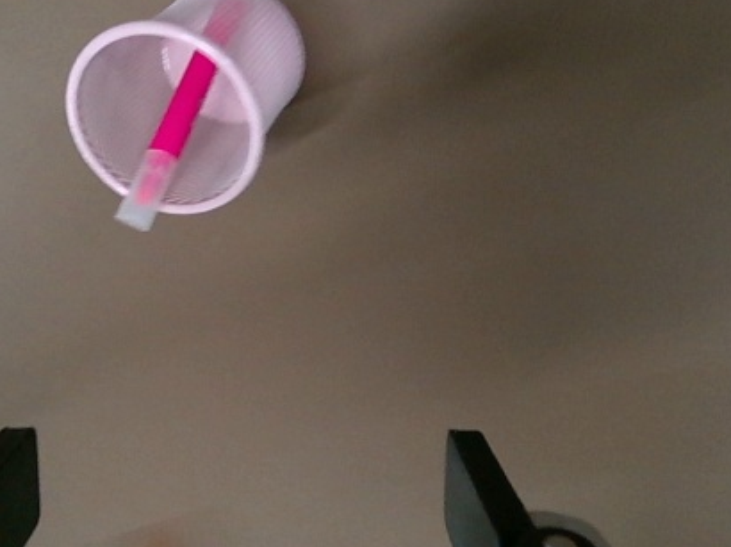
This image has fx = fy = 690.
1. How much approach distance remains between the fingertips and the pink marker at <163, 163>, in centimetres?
14.2 cm
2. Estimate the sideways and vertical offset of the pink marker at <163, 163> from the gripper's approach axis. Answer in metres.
Left 0.045 m, then up 0.059 m
